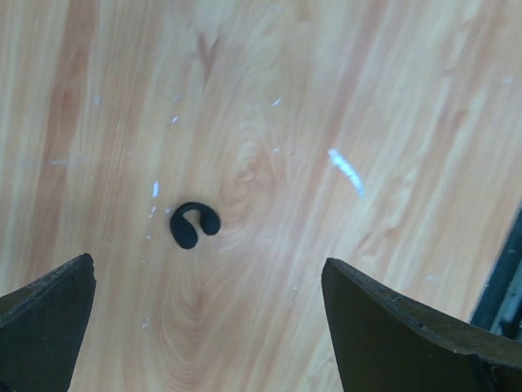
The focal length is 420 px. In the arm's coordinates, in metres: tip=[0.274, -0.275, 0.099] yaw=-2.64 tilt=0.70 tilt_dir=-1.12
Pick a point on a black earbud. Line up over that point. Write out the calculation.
Black earbud: pixel (182, 230)
Where the gripper would land: (202, 222)
Gap right in the image ~ -0.010 m
Gap up in the image ~ -0.004 m
Image right, in the arm's axes = (cos(yaw), sin(yaw)) = (cos(-2.64), sin(-2.64)) = (-0.877, -0.481)
Image up, in the arm's axes = (-sin(yaw), cos(yaw)) = (0.481, -0.877)
Move = gap right * image right + gap up * image up = -0.010 * (-0.877, -0.481) + (-0.004) * (0.481, -0.877) = (0.007, 0.008) m
Goal = tip + move = (0.274, -0.275) + (0.007, 0.008) = (0.281, -0.267) m
Distance to move = sqrt(0.007**2 + 0.008**2) = 0.011 m
Already lined up (within 0.02 m)? 0.011 < 0.02, so yes
